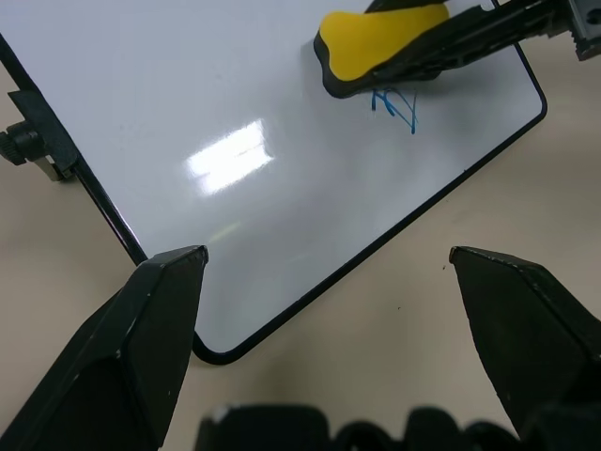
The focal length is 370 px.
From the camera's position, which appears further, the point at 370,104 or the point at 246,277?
the point at 370,104

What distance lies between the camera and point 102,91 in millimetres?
148

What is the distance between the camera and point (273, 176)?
17.2 cm

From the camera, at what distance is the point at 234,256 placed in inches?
6.32

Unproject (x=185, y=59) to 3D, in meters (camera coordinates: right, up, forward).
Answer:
(-0.051, 0.075, 0.163)

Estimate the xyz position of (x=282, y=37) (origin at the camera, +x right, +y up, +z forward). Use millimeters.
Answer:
(-9, 96, 184)

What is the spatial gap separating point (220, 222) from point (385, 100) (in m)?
0.115

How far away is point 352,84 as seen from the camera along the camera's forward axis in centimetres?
18.3

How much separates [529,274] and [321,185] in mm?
117

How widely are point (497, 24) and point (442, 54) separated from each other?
0.078ft

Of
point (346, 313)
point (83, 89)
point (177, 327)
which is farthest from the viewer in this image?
point (346, 313)

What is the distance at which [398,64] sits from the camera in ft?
0.569

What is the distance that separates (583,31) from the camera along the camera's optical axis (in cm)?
14.3

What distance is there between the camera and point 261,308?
16.2 centimetres

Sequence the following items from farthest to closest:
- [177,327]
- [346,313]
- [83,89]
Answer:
[346,313] > [83,89] > [177,327]

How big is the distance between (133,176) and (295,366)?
0.106m

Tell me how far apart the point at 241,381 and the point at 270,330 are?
24 millimetres

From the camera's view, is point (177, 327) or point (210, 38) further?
point (210, 38)

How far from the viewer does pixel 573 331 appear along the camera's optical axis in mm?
62

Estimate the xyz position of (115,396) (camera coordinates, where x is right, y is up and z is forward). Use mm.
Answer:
(-30, -28, 61)

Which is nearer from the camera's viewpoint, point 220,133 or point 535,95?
point 220,133

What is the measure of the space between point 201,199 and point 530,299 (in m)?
0.125

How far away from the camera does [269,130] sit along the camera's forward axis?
17.5 cm
